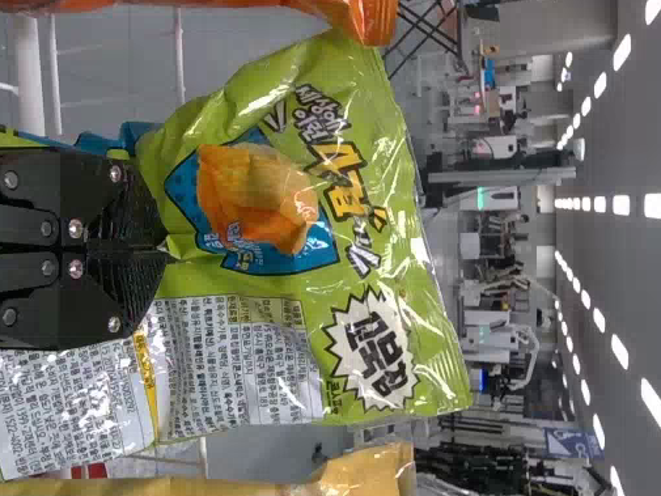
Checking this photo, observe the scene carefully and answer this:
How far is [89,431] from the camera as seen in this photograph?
0.19 metres

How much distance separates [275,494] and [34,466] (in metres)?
0.09

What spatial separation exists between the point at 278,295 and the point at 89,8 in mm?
152

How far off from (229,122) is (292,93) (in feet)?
0.09

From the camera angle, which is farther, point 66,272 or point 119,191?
point 119,191

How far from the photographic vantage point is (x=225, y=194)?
18.9 centimetres

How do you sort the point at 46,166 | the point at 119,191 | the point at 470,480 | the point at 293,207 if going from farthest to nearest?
1. the point at 470,480
2. the point at 293,207
3. the point at 119,191
4. the point at 46,166

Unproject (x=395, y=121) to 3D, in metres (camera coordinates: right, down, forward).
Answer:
(0.026, -0.051, 0.206)

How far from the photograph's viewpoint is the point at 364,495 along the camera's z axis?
234 mm

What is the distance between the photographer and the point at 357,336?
0.20 m

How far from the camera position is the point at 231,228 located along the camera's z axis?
0.19 m

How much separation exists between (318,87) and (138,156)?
0.07 m

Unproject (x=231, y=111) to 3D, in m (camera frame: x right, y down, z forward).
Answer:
(-0.038, -0.052, 0.196)

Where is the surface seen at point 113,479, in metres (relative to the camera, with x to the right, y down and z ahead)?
(-0.092, 0.098, 0.218)

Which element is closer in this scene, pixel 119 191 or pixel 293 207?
pixel 119 191

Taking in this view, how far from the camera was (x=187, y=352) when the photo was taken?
0.655 ft

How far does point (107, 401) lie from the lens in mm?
196

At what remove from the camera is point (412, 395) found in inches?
7.83

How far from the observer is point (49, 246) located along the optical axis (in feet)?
0.40

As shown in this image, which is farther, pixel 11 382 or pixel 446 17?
pixel 446 17

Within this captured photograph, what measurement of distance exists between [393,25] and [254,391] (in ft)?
0.49

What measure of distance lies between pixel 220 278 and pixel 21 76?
17.3 centimetres

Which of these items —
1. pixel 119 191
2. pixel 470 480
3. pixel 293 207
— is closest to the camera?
pixel 119 191
